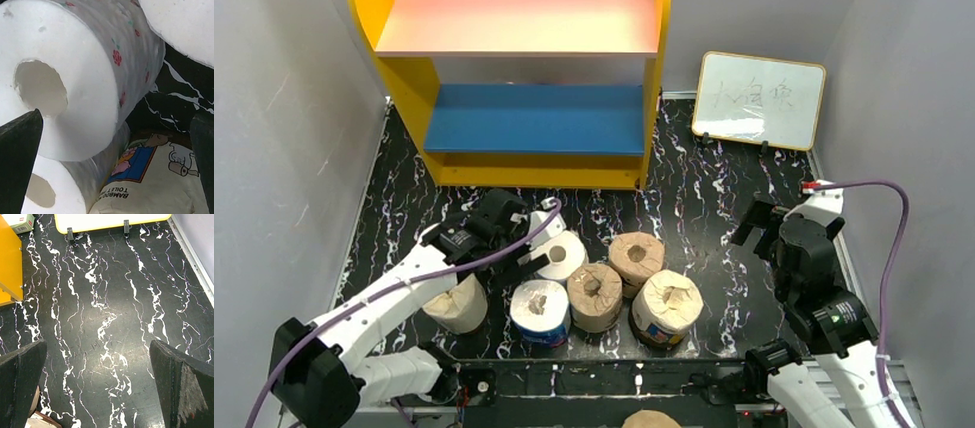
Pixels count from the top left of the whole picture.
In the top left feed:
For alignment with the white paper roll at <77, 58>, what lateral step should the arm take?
Left 2.0 cm.
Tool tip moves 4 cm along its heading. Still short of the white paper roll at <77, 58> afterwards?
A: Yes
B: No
B
